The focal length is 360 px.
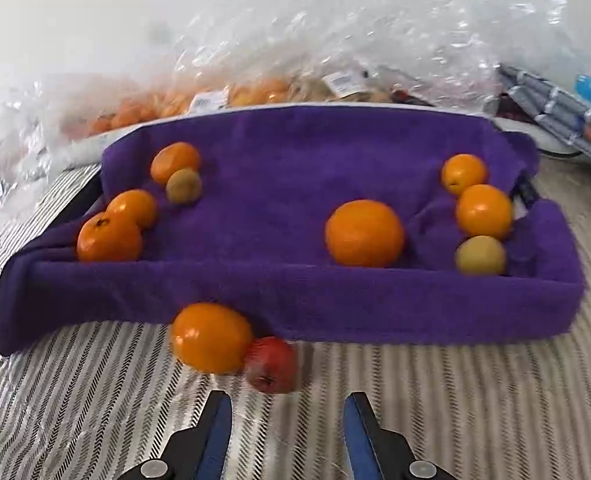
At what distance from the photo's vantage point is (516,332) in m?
0.139

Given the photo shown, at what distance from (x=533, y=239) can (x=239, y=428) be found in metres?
0.186

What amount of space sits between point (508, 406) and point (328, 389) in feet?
0.269

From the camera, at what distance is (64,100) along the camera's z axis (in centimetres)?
33.8

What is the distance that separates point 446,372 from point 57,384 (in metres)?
0.203

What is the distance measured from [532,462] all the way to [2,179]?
1.630ft

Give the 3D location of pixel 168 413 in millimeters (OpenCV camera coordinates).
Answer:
(-57, 75, 139)

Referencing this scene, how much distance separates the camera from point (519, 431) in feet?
0.372

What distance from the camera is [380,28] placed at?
0.346m

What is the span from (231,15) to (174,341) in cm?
41.1

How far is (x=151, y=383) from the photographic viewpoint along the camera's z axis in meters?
0.151

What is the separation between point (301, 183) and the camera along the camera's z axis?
25.4cm

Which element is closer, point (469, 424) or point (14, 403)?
point (469, 424)

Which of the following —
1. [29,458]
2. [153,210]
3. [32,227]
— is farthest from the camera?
[32,227]

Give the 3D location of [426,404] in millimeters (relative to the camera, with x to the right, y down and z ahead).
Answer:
(56, 66, 131)

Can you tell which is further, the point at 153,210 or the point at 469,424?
the point at 153,210

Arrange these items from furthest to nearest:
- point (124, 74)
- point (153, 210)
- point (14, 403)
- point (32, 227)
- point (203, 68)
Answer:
point (124, 74) → point (203, 68) → point (32, 227) → point (153, 210) → point (14, 403)

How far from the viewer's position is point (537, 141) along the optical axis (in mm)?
284

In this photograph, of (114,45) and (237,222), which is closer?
(237,222)

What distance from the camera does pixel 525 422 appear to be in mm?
116

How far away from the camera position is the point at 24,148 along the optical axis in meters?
0.327

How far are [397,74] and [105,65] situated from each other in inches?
16.19

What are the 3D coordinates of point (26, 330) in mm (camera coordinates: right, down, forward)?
(-172, 49, 176)
